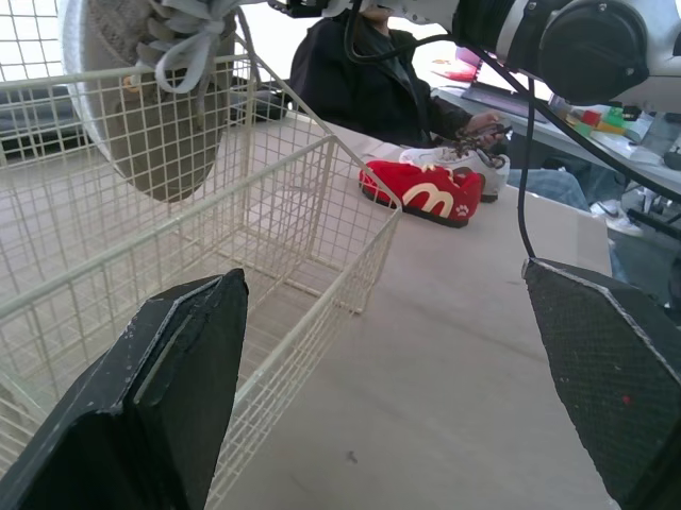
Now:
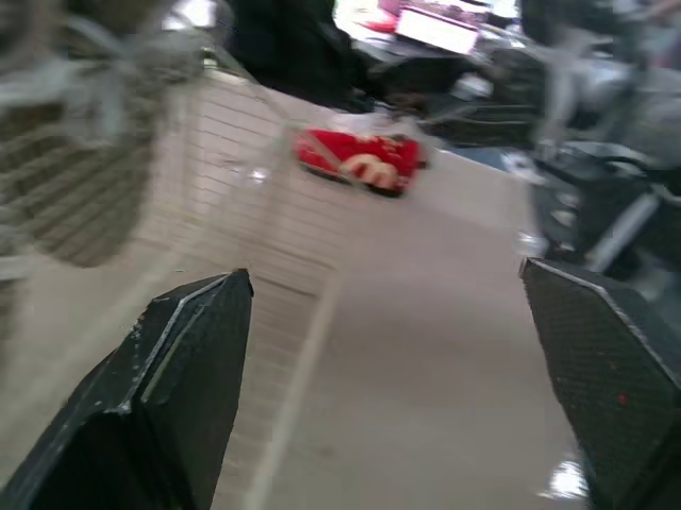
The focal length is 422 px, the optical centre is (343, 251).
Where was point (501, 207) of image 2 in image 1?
[575, 241]
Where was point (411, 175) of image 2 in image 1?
[473, 207]
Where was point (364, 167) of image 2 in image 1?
[424, 196]
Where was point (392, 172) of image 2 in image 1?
[450, 201]
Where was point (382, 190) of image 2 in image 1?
[442, 220]
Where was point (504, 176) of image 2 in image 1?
[581, 212]
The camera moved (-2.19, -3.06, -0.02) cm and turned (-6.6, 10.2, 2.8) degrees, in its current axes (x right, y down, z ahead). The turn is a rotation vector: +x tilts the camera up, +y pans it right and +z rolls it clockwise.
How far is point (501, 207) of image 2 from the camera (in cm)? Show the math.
Match in image 1: (575, 241)
Lens distortion: small
Corrected for the turn = (575, 241) rotated by (6.6, -10.2, -2.8) degrees = (485, 186)
Parallax in y = 186 − 207 = -21 px
Pixels from centre = 186 − 251 = -65 px
Depth = (focal length × move down − pixels from centre × move ahead) / parallax = (422 × (-3.06) − (-65) × (-0.02)) / (-21) = (-1291.32 − 1.3) / (-21) = -1292.62 / (-21) = 61.6 cm
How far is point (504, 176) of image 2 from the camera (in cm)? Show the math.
Match in image 1: (581, 212)
Lens distortion: small
Corrected for the turn = (581, 212) rotated by (6.6, -10.2, -2.8) degrees = (490, 158)
Parallax in y = 158 − 176 = -18 px
Pixels from centre = 158 − 251 = -93 px
Depth = (focal length × move down − pixels from centre × move ahead) / parallax = (422 × (-3.06) − (-93) × (-0.02)) / (-18) = (-1291.32 − 1.86) / (-18) = -1293.18 / (-18) = 71.8 cm
